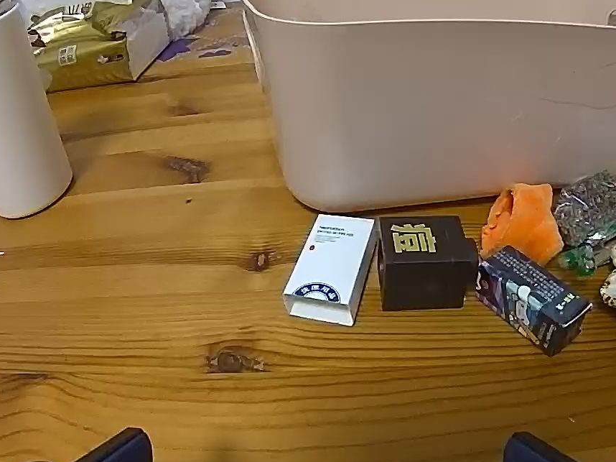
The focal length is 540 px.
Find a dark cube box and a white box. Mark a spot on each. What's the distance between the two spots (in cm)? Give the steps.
Dark cube box: at (426, 261), depth ≈ 23.3 cm
White box: at (327, 283), depth ≈ 24.8 cm
Gap across the image ≈ 4.5 cm
Depth gap = 24.8 - 23.3 = 1.5 cm
Straight-line distance = √(gap across the image² + depth gap²) = √(4.5² + 1.5²) = 4.7 cm
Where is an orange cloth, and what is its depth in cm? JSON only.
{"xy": [522, 221], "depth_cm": 25.1}
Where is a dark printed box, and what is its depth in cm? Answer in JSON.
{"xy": [514, 287], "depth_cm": 23.2}
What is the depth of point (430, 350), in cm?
24.0
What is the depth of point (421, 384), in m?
0.229
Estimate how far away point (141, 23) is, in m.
0.446
